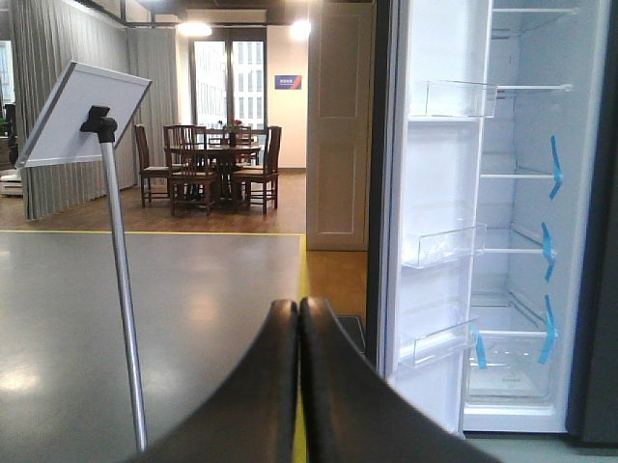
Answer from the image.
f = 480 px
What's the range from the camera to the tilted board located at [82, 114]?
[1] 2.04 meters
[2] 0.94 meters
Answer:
2
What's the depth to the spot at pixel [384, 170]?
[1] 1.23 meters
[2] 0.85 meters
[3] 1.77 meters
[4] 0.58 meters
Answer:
1
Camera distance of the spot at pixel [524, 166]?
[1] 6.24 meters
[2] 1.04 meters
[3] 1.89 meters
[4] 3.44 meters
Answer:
3
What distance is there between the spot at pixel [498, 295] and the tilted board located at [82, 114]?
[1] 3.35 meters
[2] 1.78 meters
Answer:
2
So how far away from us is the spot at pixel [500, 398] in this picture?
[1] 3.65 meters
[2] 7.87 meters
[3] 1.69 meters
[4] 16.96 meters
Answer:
3
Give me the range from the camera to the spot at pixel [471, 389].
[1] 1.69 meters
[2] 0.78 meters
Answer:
1
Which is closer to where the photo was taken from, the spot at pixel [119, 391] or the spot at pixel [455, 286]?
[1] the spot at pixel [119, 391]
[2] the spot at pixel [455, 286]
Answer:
2
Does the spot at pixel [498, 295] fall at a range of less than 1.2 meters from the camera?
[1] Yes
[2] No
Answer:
2
